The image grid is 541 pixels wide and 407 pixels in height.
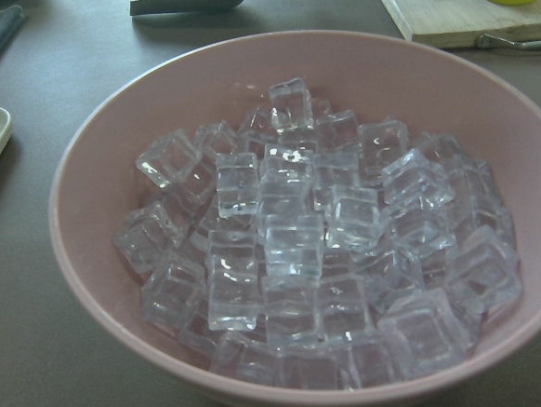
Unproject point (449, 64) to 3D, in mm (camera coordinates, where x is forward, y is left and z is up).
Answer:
(216, -88, 68)

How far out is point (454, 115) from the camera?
218 millimetres

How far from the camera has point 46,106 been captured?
386 mm

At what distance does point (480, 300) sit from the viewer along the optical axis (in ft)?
0.547

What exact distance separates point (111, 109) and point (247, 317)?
0.381 feet

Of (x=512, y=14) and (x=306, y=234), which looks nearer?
(x=306, y=234)

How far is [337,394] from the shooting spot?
0.108 m

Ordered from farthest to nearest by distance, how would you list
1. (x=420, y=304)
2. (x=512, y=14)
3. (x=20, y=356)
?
(x=512, y=14), (x=20, y=356), (x=420, y=304)

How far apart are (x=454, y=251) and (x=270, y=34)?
14.8cm

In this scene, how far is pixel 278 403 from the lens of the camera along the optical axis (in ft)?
0.358

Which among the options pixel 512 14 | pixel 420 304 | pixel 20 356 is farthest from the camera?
pixel 512 14

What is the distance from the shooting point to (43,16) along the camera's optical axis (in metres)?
0.525

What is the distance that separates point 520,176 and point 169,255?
15.8cm

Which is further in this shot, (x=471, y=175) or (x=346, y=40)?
(x=346, y=40)

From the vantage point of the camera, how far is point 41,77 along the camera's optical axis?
42.2 cm

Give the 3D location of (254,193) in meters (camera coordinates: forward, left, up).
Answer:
(0.208, 0.008, 0.005)

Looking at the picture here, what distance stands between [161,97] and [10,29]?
385 mm

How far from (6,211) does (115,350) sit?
0.145 metres

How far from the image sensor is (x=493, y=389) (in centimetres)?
19.8

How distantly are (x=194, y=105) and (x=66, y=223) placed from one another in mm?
103

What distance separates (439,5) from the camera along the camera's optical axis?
0.446m

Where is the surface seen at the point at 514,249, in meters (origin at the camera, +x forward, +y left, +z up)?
(0.175, -0.099, -0.018)
